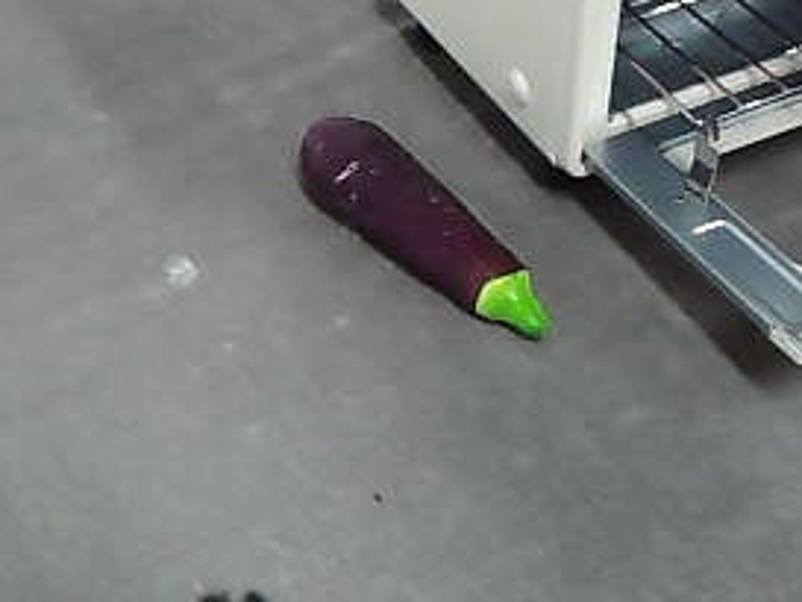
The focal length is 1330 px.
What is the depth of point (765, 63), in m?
0.646
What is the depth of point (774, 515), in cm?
52.4
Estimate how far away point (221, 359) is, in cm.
61.8
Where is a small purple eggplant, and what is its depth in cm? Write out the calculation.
Position in the image: (362, 177)
Endpoints: (403, 263), (451, 197)
Apparent span = √((451 − 403)² + (263 − 197)²) = 82 px
True span ≈ 3.8 cm
Distance from the camera = focal length × true span ÷ apparent span = 1330 × 3.8 ÷ 82 = 61.6 cm
